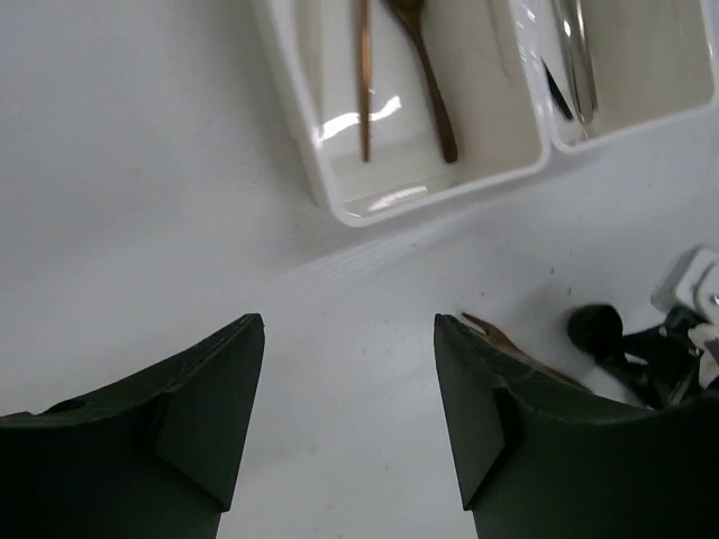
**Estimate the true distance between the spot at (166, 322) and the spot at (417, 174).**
21.3 centimetres

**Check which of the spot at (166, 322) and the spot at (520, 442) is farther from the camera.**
The spot at (166, 322)

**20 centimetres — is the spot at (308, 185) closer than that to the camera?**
No

